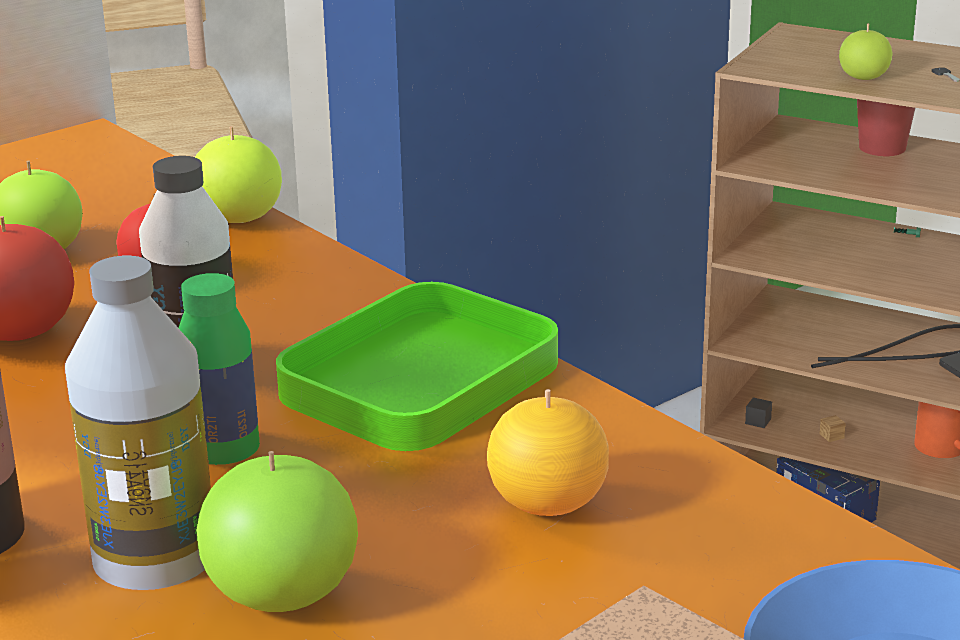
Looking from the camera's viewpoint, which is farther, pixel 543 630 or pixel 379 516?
pixel 379 516

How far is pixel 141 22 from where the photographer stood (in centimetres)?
292.6

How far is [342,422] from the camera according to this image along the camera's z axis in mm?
1061

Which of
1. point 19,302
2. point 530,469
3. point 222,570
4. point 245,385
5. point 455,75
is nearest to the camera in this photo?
point 222,570

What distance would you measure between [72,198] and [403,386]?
329mm

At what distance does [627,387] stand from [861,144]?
0.60 meters

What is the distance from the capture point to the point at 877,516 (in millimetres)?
2542

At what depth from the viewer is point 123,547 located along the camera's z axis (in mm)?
909

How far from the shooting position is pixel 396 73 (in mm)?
2266

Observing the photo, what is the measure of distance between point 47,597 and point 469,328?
1.198 ft

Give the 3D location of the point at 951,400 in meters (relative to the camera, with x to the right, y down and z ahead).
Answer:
(0.615, 0.105, 2.301)

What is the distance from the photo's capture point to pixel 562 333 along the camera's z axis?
103.89 inches

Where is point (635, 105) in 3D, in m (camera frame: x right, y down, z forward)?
(0.227, -0.312, 2.572)

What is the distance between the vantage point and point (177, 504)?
905 mm

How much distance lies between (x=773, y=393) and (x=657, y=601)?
1820 mm

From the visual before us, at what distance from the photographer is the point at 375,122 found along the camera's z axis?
92.05 inches

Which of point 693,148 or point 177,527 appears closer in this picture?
point 177,527
